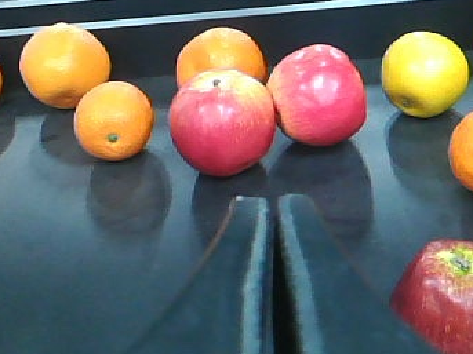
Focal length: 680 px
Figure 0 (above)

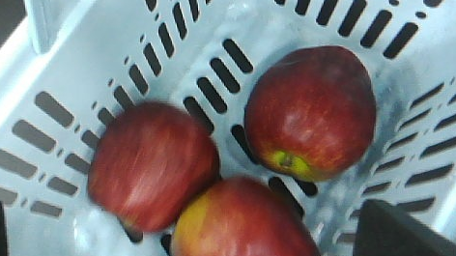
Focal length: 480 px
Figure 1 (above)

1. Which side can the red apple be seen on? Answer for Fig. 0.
right
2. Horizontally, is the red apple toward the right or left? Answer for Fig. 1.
left
